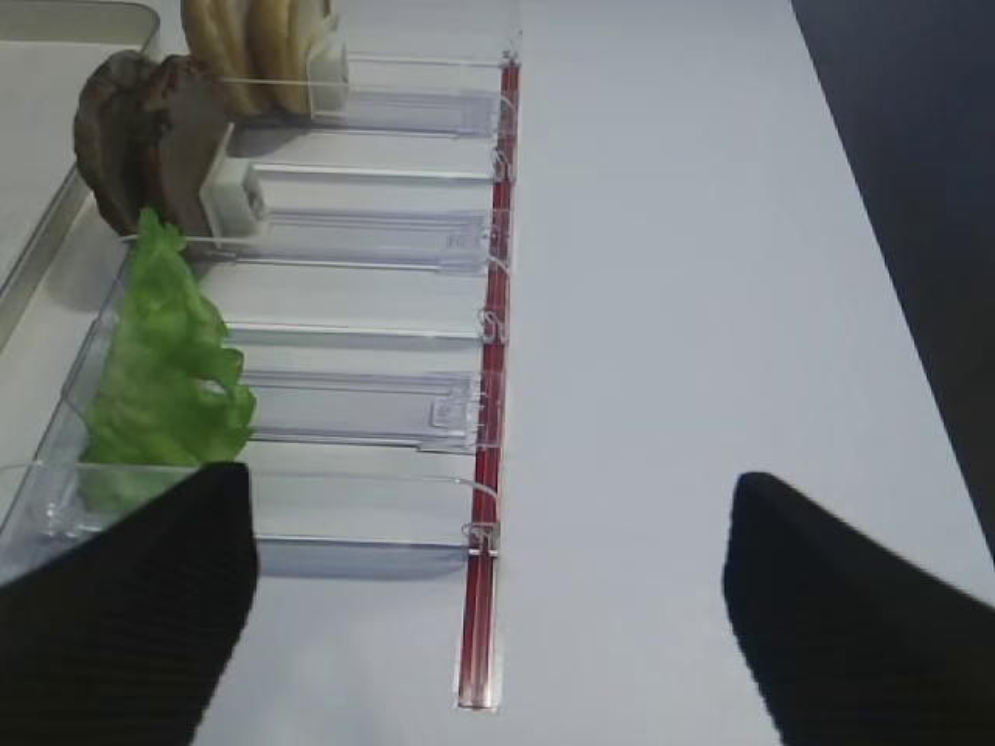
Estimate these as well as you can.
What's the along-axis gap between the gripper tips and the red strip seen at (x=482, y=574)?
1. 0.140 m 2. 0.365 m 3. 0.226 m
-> 1
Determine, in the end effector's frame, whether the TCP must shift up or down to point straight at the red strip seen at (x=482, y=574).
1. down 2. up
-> 1
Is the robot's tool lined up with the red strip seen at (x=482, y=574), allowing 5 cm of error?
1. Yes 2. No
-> 2
